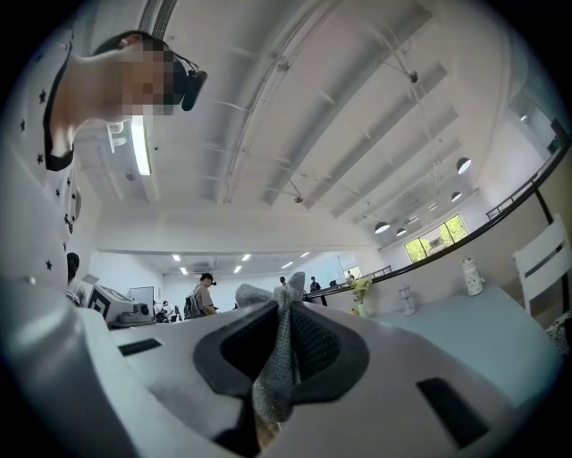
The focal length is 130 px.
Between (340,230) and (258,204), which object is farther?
(340,230)

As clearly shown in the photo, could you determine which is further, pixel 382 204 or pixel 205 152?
pixel 382 204

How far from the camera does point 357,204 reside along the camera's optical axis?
181.91 inches

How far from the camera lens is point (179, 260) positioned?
13.818ft

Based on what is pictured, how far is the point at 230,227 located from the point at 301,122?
2.556 metres

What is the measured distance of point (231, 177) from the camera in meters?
2.376

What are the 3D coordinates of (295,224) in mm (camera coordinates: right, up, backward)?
(276, 274, -3862)

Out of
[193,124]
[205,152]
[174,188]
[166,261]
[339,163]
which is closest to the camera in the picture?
[193,124]

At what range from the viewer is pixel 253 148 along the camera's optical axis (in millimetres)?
2270

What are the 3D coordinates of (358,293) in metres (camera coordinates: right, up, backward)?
(0.511, -0.421, -0.830)

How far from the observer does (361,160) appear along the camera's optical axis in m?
3.101

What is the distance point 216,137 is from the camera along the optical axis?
1.822 m

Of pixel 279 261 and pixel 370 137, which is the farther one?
pixel 279 261

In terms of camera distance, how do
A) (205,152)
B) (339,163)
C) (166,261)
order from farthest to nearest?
(166,261)
(339,163)
(205,152)

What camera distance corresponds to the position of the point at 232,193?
277.4cm

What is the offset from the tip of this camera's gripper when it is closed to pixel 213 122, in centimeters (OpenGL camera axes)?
(-111.9, 178.4, -147.7)

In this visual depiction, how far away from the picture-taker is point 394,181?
374.3cm

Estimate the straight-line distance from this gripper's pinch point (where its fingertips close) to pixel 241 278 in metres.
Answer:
6.636

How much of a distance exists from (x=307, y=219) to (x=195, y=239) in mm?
3115

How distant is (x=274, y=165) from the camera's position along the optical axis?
2.668 metres

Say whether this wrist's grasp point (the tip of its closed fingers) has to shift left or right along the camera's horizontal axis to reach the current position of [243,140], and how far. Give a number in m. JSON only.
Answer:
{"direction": "left", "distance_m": 0.653}

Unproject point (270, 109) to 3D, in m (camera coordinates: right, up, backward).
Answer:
(-0.250, 2.010, -1.720)

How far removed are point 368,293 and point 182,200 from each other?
3.568 meters

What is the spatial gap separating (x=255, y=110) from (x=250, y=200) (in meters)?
2.226

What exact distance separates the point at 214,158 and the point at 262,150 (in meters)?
0.918

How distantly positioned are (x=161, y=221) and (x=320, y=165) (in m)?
3.822

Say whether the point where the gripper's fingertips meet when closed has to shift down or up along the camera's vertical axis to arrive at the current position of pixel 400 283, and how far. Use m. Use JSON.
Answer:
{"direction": "down", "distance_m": 0.269}
